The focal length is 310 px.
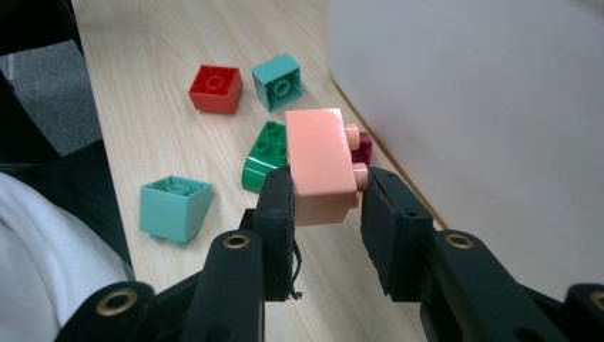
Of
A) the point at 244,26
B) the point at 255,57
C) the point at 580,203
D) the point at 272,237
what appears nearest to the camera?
the point at 272,237

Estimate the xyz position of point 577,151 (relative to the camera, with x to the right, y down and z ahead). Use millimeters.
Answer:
(83, -6, 92)

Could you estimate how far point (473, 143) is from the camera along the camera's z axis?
0.131 meters

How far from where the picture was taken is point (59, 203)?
0.279 m

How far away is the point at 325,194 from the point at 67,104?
1.334 meters

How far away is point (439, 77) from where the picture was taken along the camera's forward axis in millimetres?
132

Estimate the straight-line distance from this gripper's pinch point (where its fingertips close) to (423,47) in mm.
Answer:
76

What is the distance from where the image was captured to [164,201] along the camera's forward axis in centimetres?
18.0

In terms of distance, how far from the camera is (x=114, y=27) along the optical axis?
1.017ft

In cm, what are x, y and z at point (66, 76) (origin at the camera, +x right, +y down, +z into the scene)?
(-89.4, -35.9, 116.7)

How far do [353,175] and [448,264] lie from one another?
0.129 ft

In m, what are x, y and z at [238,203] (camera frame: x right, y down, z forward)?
(-0.042, 0.022, 0.209)

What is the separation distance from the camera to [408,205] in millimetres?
76

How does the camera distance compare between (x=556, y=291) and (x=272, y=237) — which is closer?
(x=272, y=237)

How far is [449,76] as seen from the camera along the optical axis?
0.412 feet

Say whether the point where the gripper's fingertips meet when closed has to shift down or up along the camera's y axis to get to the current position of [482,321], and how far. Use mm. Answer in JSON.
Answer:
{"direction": "down", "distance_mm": 17}

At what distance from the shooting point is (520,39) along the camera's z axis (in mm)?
92

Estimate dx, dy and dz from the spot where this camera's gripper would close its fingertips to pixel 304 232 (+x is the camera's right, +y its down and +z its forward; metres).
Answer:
(-0.007, 0.033, 0.084)

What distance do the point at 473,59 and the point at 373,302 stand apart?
0.133 metres

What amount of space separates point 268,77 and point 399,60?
0.102 metres

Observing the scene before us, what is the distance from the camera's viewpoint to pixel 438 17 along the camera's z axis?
0.117 m

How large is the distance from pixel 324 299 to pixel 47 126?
126.4cm

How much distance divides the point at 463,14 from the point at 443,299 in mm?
94

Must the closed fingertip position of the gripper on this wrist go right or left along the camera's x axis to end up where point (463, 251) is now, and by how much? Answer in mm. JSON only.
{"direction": "right", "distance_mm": 25}

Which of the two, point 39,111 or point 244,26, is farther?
point 39,111

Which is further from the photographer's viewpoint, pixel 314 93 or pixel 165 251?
pixel 314 93

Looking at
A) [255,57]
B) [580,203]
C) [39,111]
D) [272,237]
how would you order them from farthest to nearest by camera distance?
[39,111] → [255,57] → [580,203] → [272,237]
